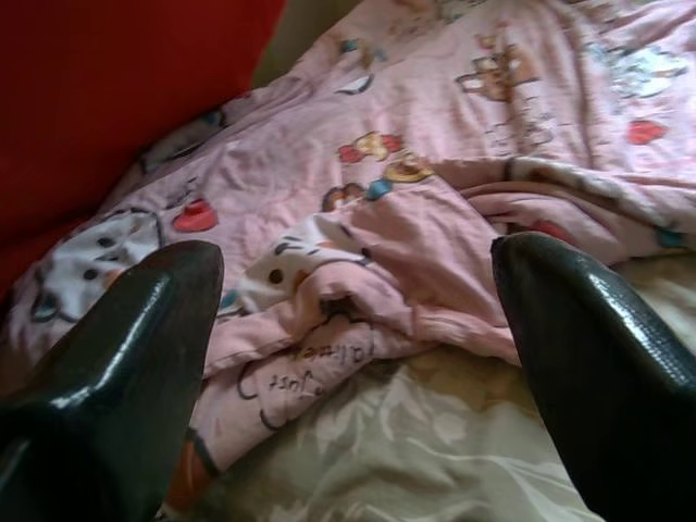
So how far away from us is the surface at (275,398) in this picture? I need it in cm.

The estimated depth of the surface at (275,398) from the camera is 39.3 centimetres.

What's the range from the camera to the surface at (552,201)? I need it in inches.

The surface at (552,201) is at a depth of 18.1 inches.

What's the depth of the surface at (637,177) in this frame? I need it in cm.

The surface at (637,177) sits 47.6 centimetres from the camera.

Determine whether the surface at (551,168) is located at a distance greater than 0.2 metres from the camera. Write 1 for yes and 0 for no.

1

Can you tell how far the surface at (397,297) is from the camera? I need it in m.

The surface at (397,297) has a depth from the camera of 0.440 metres.

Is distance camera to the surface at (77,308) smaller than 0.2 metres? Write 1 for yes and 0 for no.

0

